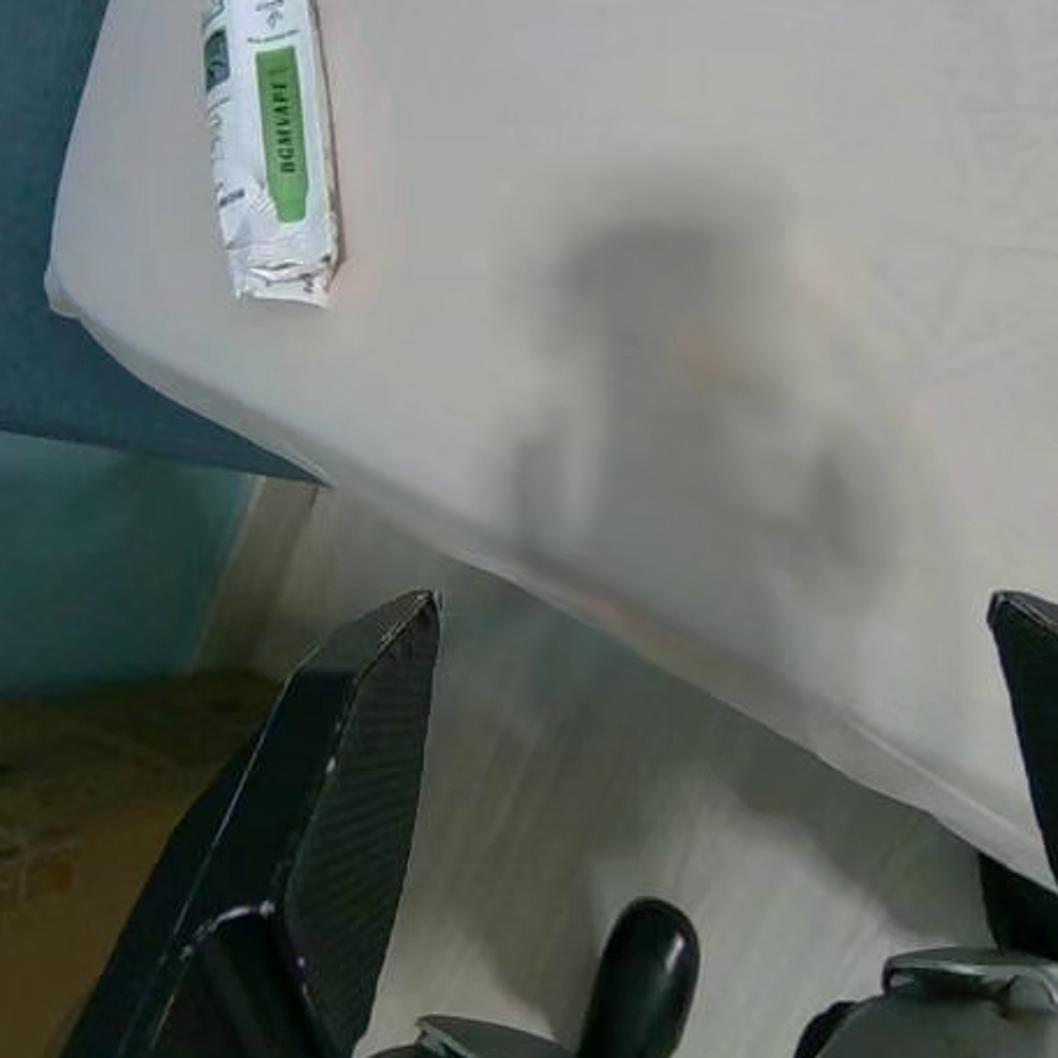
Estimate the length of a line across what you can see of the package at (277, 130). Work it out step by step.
True span ≈ 4.4 cm
Opposite edges: (211, 136), (329, 126)
Span in the image = sqrt((329 - 211)^2 + (136 - 126)^2) = 118 px
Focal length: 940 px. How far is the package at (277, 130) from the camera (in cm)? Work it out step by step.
Depth = focal length * true span / span in the image = 940 * 4.4 / 118 = 35.1 cm
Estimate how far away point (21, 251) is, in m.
0.43
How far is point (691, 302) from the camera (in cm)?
26.5
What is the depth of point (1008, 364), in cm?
22.6
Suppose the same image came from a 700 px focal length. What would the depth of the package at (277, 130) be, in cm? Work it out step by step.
Depth = focal length * true span / span in the image = 700 * 4.4 / 118 = 26.1 cm
